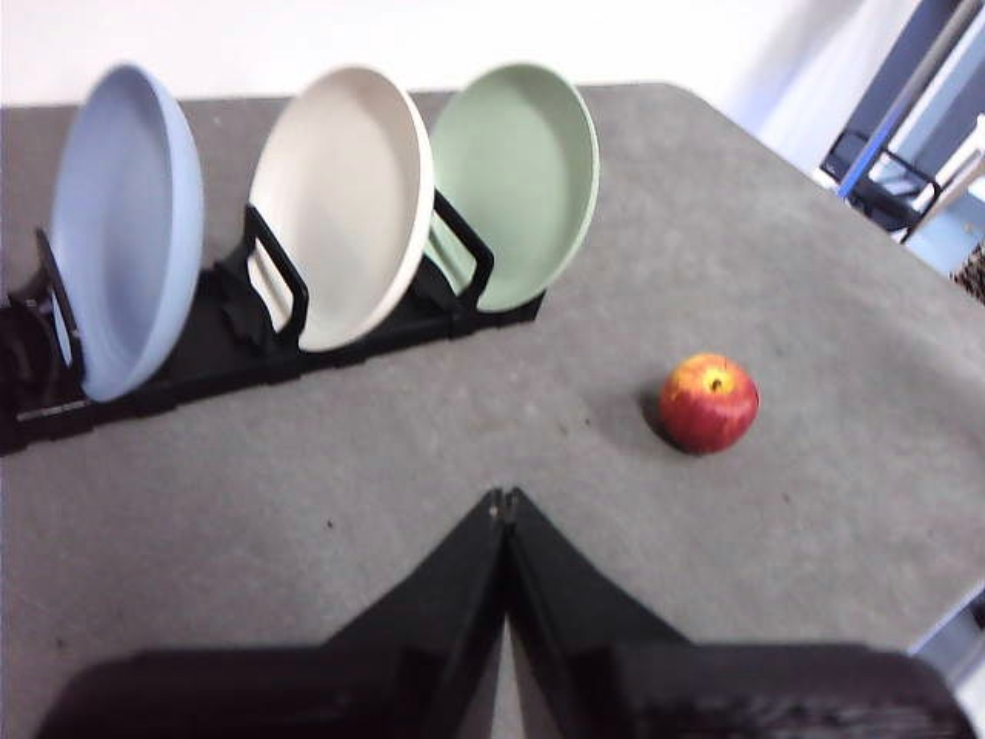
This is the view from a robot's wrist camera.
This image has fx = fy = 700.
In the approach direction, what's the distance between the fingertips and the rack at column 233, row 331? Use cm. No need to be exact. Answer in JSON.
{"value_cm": 39}
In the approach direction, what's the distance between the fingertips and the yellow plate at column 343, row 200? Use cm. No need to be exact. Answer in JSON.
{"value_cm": 43}
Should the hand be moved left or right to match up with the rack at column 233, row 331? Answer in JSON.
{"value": "left"}
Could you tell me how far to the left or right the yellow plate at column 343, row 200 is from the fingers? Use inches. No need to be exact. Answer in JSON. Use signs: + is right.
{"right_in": -5}
